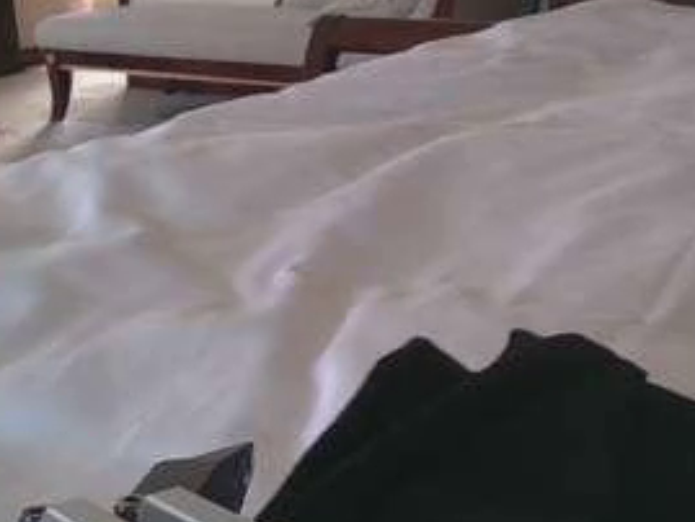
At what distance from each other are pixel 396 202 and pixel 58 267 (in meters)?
0.18

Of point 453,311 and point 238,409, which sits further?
point 453,311

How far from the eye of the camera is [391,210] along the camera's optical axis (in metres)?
0.55

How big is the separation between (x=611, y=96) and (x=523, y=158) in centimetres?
21.1

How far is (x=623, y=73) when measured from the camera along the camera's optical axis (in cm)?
93.7

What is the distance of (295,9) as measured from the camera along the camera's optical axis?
3717mm

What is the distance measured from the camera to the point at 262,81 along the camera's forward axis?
3292 mm

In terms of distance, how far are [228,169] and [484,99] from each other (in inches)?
11.46

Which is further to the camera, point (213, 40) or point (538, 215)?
point (213, 40)

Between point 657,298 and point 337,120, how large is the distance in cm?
39.3

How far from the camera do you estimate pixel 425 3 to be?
2.99 m

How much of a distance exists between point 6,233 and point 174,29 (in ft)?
10.17

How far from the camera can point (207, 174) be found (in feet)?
1.98

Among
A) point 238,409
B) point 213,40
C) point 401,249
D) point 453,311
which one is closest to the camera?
point 238,409

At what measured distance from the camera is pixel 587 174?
59.1 centimetres

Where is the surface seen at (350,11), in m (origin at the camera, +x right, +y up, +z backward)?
(0.013, 0.782, -3.178)

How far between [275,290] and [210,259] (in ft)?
0.17

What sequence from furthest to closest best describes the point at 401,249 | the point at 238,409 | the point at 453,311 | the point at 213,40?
1. the point at 213,40
2. the point at 401,249
3. the point at 453,311
4. the point at 238,409

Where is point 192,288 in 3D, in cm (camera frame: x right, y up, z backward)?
(-6.7, -1.2, -45.9)

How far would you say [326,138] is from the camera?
67.7 cm

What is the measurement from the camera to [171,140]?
0.68m

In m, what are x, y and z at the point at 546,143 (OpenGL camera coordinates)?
(0.131, 0.077, -0.655)

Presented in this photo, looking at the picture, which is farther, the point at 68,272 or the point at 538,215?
the point at 538,215
